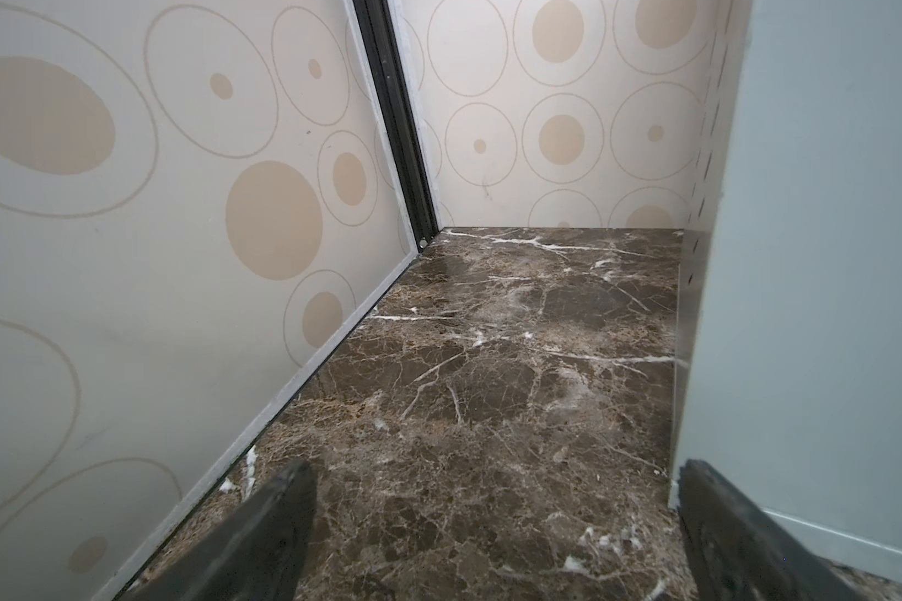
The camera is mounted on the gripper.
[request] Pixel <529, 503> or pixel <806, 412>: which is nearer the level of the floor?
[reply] pixel <529, 503>
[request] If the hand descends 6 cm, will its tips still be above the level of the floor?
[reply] yes
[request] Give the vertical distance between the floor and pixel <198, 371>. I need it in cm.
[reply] roughly 3.2 cm
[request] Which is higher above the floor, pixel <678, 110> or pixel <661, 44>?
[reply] pixel <661, 44>
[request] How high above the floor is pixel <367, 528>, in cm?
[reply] roughly 0.0 cm
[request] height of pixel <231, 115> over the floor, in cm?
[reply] roughly 18.9 cm
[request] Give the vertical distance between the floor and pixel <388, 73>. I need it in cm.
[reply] roughly 19.4 cm
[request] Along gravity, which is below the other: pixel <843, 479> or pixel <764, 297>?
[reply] pixel <843, 479>
